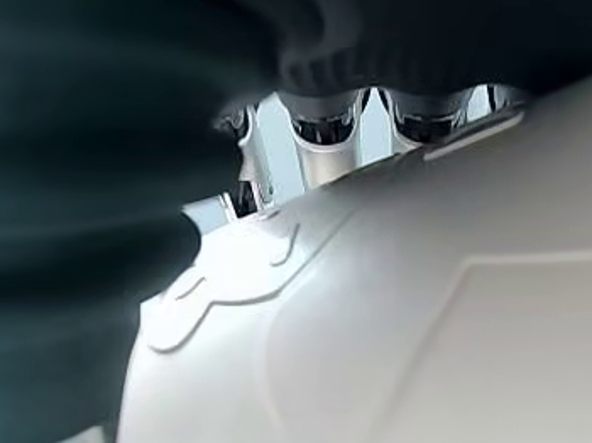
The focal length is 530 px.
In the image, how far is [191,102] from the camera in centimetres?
6.3

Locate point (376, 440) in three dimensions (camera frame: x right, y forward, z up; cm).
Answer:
(1.1, 7.3, -3.2)

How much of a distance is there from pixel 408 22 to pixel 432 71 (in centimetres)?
1.2

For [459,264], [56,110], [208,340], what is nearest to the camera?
[56,110]

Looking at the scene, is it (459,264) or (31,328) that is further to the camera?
(459,264)

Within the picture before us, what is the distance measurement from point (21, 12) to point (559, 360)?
70 millimetres

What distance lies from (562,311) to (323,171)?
0.233 ft

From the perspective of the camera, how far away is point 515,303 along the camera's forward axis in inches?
2.94

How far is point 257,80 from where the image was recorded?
0.227ft

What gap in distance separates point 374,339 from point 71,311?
0.144 ft

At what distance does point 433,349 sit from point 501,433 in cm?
1.6

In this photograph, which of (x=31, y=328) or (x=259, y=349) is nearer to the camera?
(x=31, y=328)

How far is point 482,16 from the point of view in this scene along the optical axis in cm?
7.7

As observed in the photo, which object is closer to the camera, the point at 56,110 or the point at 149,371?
the point at 56,110

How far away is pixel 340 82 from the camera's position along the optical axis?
0.088m

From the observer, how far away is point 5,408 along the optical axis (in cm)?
6.5

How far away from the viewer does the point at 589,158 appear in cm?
8.2

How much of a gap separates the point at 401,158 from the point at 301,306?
0.118 feet

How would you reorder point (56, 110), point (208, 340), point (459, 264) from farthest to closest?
point (208, 340) > point (459, 264) > point (56, 110)

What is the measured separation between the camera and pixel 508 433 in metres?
0.066

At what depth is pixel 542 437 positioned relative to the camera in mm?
64

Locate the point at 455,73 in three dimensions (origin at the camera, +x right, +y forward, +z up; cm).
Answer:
(2.5, 8.7, 2.3)

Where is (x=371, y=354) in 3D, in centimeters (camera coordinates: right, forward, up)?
(1.2, 8.2, -2.1)
